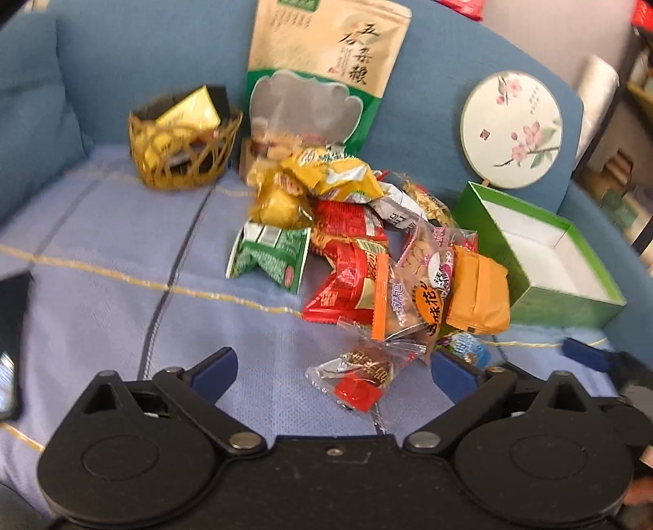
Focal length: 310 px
[request] Give the pixel coordinates of the tall beige-and-green bag.
[reply] (323, 78)
[request] Where in the image do you see a round flower-painted fan, and how far from the camera (in millimetres)?
[reply] (512, 131), 370 millimetres
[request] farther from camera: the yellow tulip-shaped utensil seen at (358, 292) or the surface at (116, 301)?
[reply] I don't see a yellow tulip-shaped utensil.
